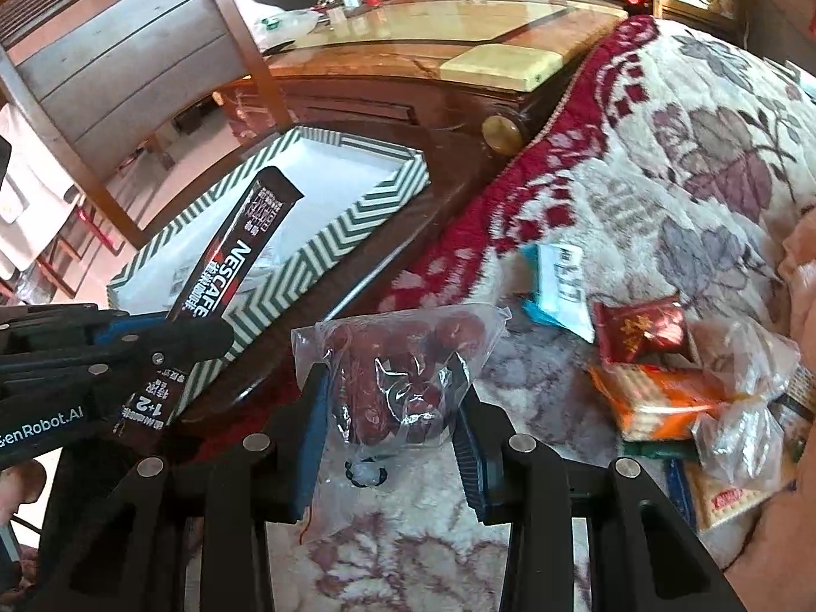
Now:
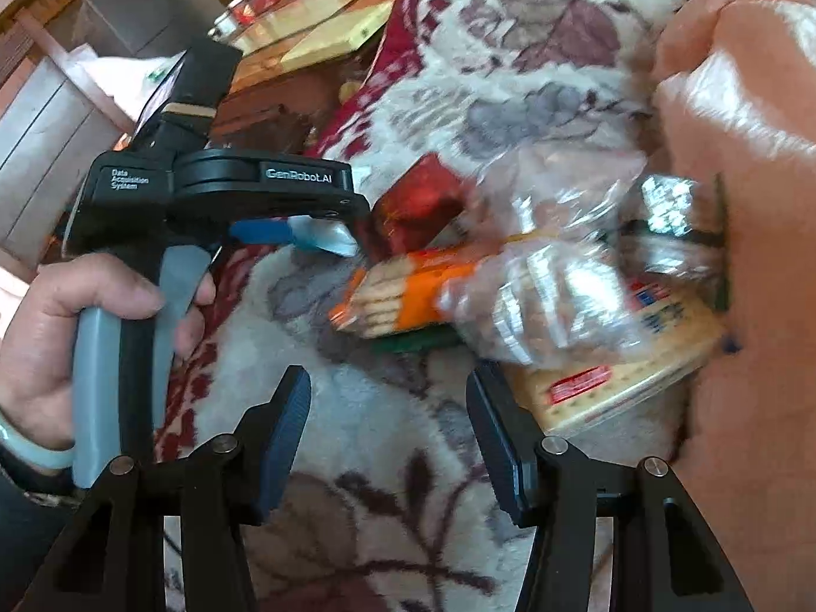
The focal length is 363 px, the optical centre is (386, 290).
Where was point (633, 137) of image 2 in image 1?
[765, 301]
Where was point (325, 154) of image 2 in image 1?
[523, 208]
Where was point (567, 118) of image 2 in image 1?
[728, 265]
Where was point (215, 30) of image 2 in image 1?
[338, 0]
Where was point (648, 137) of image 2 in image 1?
[775, 305]
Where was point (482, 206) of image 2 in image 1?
[722, 361]
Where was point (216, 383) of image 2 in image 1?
hidden
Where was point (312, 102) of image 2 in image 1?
[448, 118]
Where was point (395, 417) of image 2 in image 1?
hidden
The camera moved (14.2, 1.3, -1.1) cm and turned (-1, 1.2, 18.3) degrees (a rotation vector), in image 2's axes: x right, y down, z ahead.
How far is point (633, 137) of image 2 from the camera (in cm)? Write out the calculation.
Match in image 1: (765, 301)
Lens distortion: too large to triangulate
Depth ≈ 20.3 cm
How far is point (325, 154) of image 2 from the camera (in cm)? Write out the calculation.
Match in image 1: (523, 208)
Lens distortion: too large to triangulate
Depth ≈ 31.5 cm
